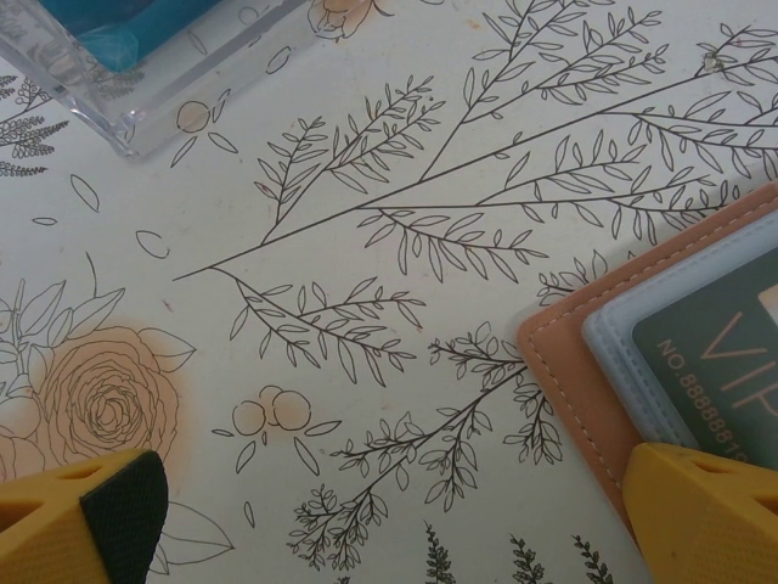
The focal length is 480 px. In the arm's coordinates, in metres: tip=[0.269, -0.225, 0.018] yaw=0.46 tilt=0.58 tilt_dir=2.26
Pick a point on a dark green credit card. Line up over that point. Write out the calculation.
Dark green credit card: at (717, 365)
Spot straight below the gripper: (401, 457)
Gap right in the image ≈ 0.060 m
Gap up in the image ≈ 0.020 m
Image right, in the arm's axes = (cos(yaw), sin(yaw)) = (cos(0.46), sin(0.46)) = (0.896, 0.444)
Image up, in the arm's axes = (-sin(yaw), cos(yaw)) = (-0.444, 0.896)
Move = gap right × image right + gap up × image up = 0.060 × (0.896, 0.444) + 0.020 × (-0.444, 0.896) = (0.045, 0.045) m
New position = tip + move = (0.269, -0.225) + (0.045, 0.045) = (0.314, -0.180) m
Length of the move = √(0.045² + 0.045²) = 0.064 m
Lined up before moving (within 0.02 m)? 0.064 ≥ 0.02, so no
